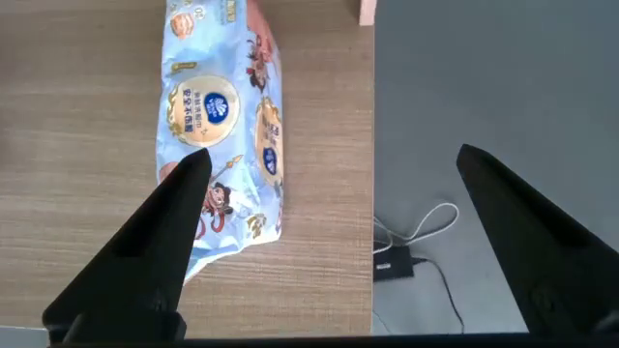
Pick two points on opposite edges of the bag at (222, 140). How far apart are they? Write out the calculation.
True size ≈ 11.0 cm
Edge pixels: (157, 140), (281, 140)
Size in the image = 281 - 157 = 124 px
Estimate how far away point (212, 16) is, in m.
0.233
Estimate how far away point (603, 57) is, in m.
1.101
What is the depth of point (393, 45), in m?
1.169
